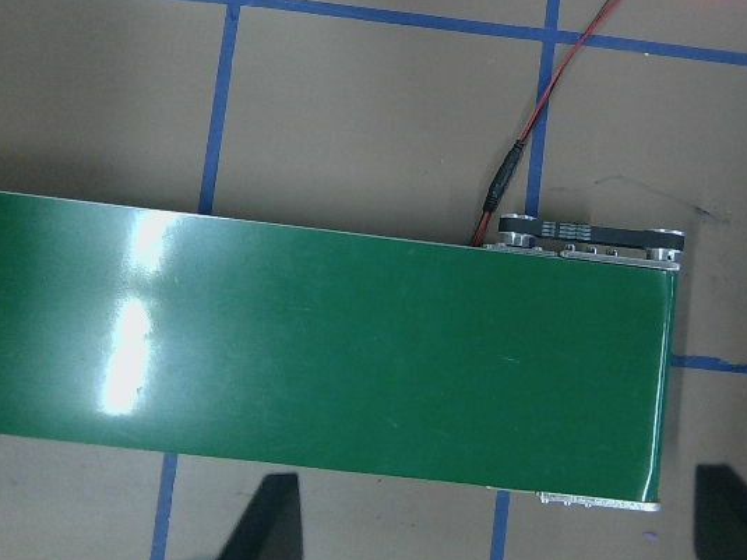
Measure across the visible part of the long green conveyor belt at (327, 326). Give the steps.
True size ≈ 14.8 cm
Edge pixels: (312, 465), (338, 234)
Size in pixels = sqrt((338 - 312)^2 + (465 - 234)^2) = 232 px
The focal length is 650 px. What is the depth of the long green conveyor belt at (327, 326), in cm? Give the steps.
Distance = focal length * true size / size in pixels = 650 * 14.8 / 232 = 41.5 cm
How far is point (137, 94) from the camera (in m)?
0.476
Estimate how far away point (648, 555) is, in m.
0.481
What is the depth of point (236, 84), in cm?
48.1
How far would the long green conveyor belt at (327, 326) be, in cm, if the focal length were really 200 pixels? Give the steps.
Distance = focal length * true size / size in pixels = 200 * 14.8 / 232 = 12.8 cm
